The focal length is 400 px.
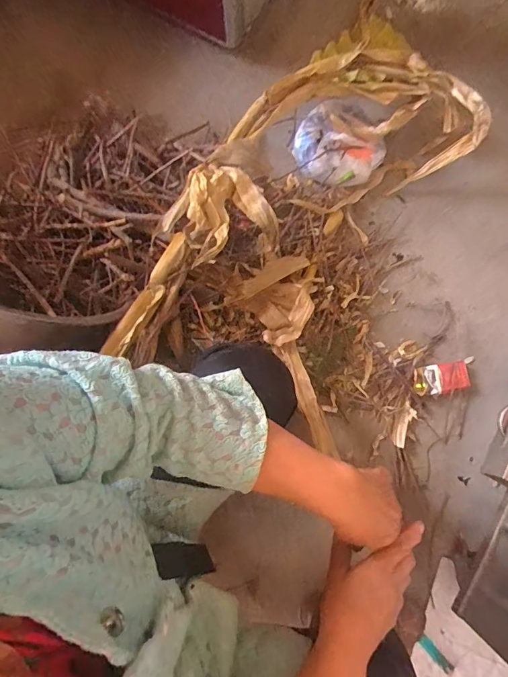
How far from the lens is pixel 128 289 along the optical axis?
0.77 metres

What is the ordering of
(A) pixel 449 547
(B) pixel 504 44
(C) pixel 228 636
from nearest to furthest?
1. (C) pixel 228 636
2. (A) pixel 449 547
3. (B) pixel 504 44

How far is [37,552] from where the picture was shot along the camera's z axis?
228mm

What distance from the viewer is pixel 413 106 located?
0.84 metres

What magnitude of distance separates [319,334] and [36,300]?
549mm

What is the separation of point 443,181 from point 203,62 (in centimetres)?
63.1

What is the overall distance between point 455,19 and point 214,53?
0.60 m

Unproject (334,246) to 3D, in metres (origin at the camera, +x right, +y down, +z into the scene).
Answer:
(0.177, -0.202, 0.876)

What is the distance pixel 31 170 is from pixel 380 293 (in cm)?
80.7

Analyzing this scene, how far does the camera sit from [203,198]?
27.62 inches

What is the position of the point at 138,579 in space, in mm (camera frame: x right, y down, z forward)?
(-92, 191, 316)

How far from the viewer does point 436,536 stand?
31.81 inches

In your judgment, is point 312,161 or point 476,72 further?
point 476,72

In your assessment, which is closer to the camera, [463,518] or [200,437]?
[200,437]

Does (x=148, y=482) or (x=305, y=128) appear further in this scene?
(x=305, y=128)

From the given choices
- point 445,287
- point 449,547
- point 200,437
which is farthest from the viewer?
point 445,287

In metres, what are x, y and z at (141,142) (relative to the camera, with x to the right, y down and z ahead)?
(-0.249, -0.435, 0.884)

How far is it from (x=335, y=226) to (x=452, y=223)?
271mm

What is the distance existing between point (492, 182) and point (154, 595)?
1.03m

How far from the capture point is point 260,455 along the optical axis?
363 millimetres

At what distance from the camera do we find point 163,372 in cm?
36.6

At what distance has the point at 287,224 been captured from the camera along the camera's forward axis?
0.89m

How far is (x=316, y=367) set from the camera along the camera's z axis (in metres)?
0.85
